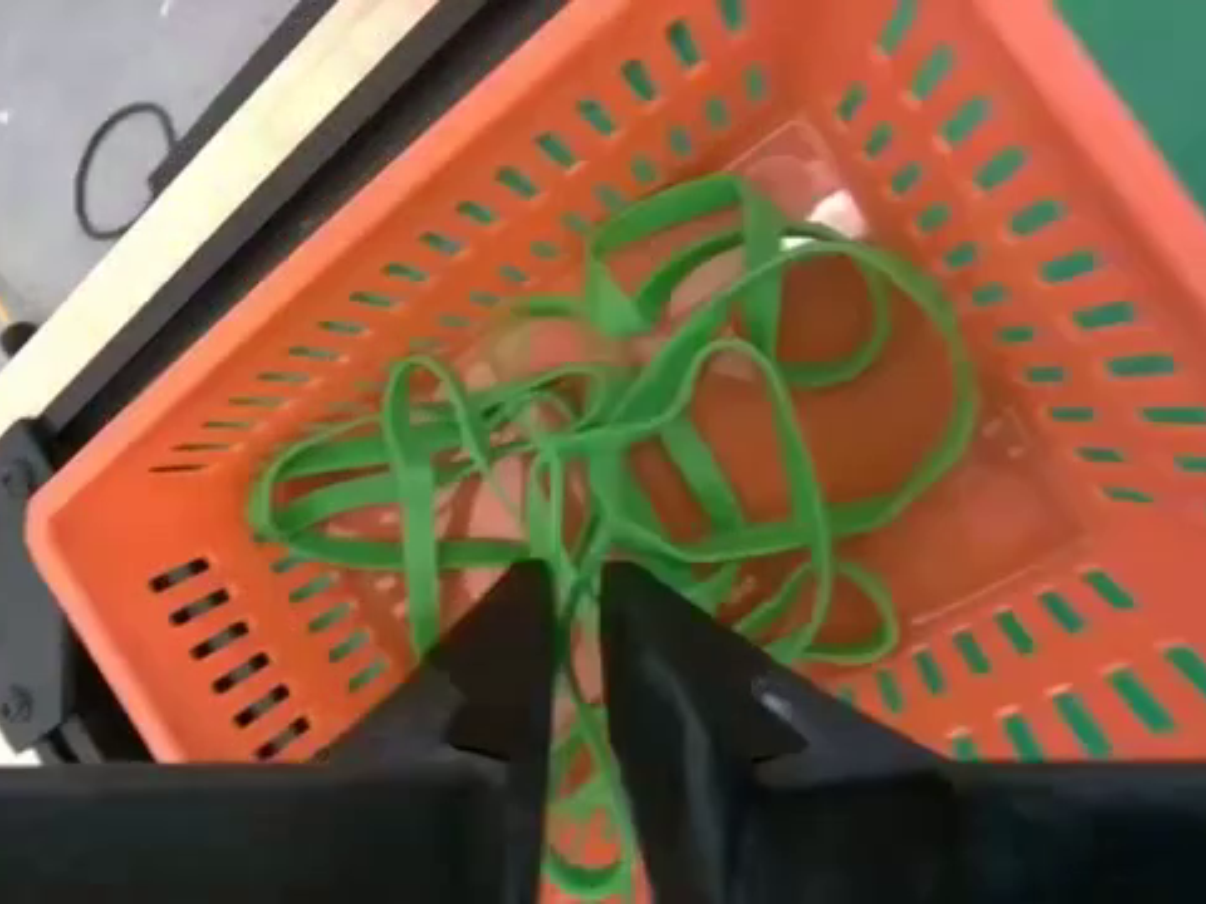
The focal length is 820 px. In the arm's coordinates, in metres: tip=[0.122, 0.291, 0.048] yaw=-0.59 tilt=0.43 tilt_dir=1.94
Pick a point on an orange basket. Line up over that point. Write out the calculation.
Orange basket: at (315, 327)
Going straight down, the gripper lands at: (625, 550)
Error right in the image: about -0.041 m
Error up in the image: about 0.038 m
Image right, in the arm's axes = (cos(yaw), sin(yaw)) = (cos(-0.59), sin(-0.59)) = (0.831, -0.556)
Image up, in the arm's axes = (-sin(yaw), cos(yaw)) = (0.556, 0.831)
Move = error right * image right + error up * image up = -0.041 * (0.831, -0.556) + 0.038 * (0.556, 0.831) = (-0.013, 0.054) m
New position = tip + move = (0.122, 0.291) + (-0.013, 0.054) = (0.109, 0.345) m
Length of the move = sqrt((-0.013)^2 + 0.054^2) = 0.056 m
Lined up already (within 0.02 m)? 0.056 >= 0.02, so no
